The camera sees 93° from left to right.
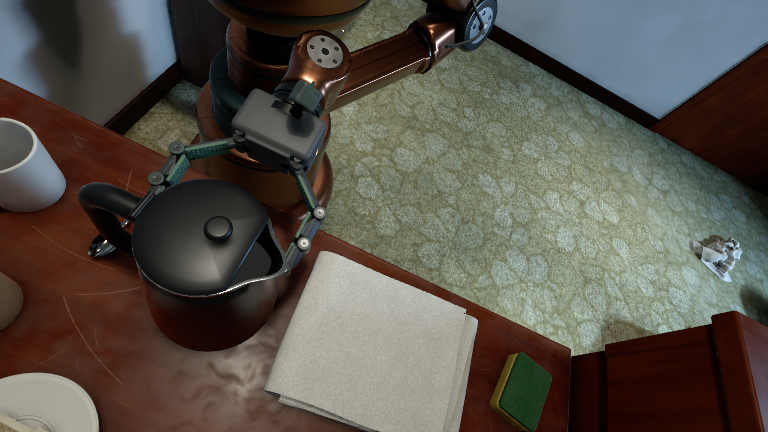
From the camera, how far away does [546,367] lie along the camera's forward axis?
0.625m

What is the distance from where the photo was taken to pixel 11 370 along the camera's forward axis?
406 millimetres

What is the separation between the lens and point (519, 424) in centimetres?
54.2

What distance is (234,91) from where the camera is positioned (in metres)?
0.907

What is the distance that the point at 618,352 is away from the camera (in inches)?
22.00

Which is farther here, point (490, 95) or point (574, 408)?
point (490, 95)

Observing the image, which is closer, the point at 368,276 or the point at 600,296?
the point at 368,276

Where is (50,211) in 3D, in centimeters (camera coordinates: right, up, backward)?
(-44.2, 0.6, -48.9)

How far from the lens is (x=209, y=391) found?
45.6 centimetres

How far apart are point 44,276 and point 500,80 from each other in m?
2.421

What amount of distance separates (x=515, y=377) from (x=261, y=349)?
377mm

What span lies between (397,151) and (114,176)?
4.487ft

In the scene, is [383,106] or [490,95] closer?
[383,106]

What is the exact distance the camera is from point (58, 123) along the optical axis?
1.785 ft

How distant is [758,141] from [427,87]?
234.5 cm

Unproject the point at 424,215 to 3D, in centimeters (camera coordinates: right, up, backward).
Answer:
(18.4, 0.2, -167.7)

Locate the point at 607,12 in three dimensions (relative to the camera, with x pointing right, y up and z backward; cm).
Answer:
(133.7, 121.7, -220.8)

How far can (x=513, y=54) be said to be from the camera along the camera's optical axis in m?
2.552

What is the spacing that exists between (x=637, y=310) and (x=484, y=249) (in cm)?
87.2

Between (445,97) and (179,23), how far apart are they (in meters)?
1.332

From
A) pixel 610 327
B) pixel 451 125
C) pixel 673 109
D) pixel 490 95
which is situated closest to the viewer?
pixel 610 327

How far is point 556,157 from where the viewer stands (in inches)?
86.06

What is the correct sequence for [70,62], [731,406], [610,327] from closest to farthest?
[731,406], [70,62], [610,327]
